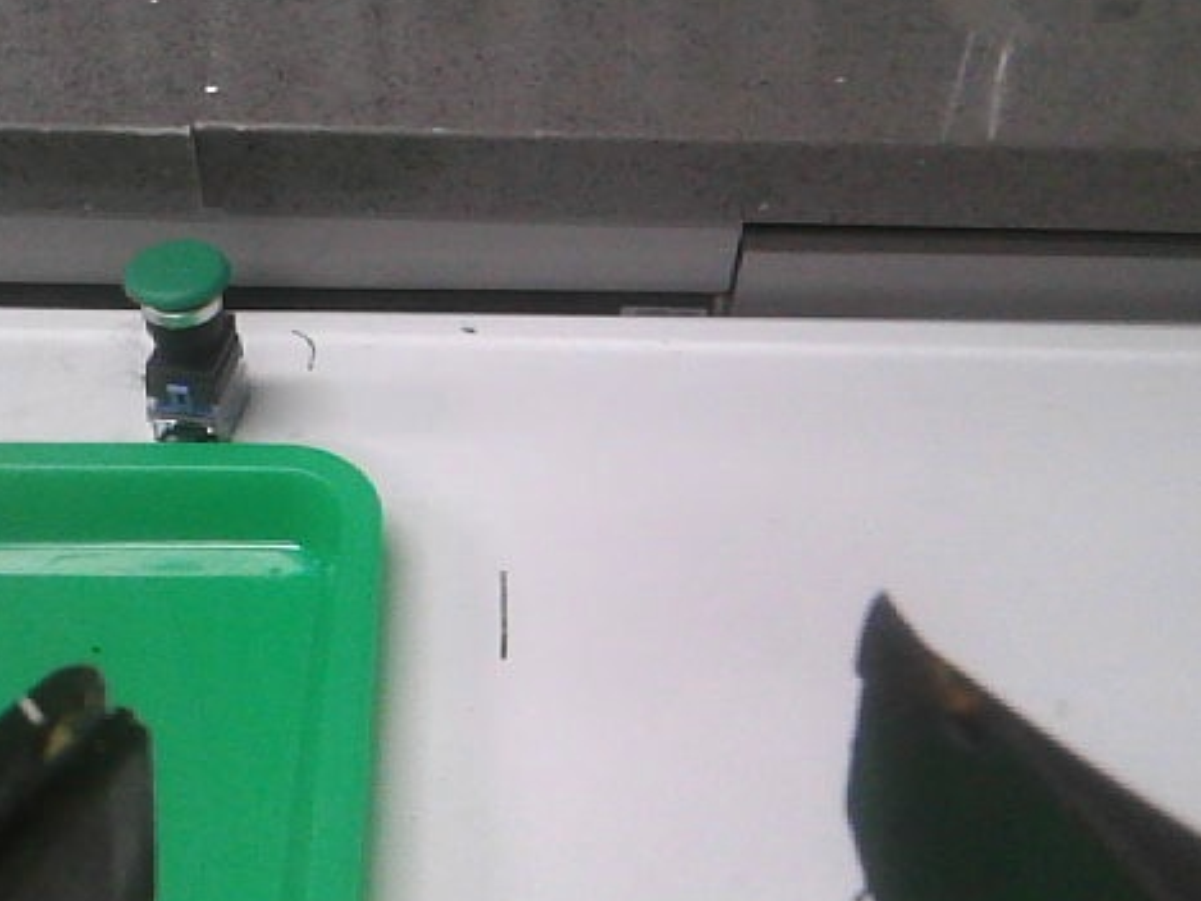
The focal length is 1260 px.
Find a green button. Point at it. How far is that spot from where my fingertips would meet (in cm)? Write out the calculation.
Where the fingertips would meet: pixel (498, 749), depth: about 11.7 cm
Green button: pixel (175, 277), depth: about 45.8 cm
Ahead = object depth - fingertip depth = 45.8 - 11.7 = 34.1 cm
Right of the fingertips: about -10.9 cm
Down from the fingertips: about -7.8 cm
Distance = sqrt(ahead^2 + right^2 + down^2) = sqrt(34.1^2 + (-10.9)^2 + (-7.8)^2) = 36.6 cm
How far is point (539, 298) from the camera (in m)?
0.575
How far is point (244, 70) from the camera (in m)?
0.535
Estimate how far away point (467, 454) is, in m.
0.500
